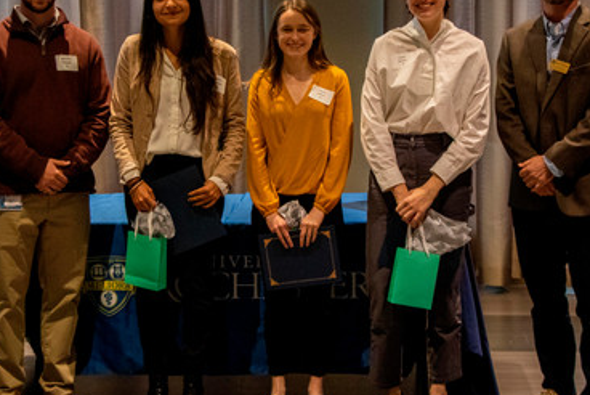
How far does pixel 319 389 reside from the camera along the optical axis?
9.81 ft

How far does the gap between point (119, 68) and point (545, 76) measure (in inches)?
52.3

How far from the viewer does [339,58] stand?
16.1ft

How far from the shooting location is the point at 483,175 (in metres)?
4.82

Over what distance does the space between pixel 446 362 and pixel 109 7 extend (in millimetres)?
2687

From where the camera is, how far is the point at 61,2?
4535mm

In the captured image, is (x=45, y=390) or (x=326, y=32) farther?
(x=326, y=32)

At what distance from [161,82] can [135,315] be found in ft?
2.71

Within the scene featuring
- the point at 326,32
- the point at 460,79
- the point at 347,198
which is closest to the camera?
the point at 460,79

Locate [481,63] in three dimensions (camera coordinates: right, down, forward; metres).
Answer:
(0.58, -0.41, 2.81)

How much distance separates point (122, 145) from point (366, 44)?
2392 millimetres

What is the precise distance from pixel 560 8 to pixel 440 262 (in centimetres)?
85

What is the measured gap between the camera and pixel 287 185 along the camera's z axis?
2843 mm

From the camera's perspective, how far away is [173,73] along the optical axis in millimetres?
2828

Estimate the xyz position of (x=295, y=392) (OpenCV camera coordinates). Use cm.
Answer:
(0, 67, 314)

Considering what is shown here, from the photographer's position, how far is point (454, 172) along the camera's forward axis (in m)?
2.75

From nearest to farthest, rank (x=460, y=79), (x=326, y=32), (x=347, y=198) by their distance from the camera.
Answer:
(x=460, y=79)
(x=347, y=198)
(x=326, y=32)

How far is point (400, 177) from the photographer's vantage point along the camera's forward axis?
2753 millimetres

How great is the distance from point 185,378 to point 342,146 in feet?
2.96

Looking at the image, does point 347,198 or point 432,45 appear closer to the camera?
point 432,45

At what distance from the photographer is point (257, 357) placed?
10.2 feet

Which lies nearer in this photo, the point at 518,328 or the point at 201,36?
the point at 201,36

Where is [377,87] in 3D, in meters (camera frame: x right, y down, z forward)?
(0.26, -0.35, 2.83)
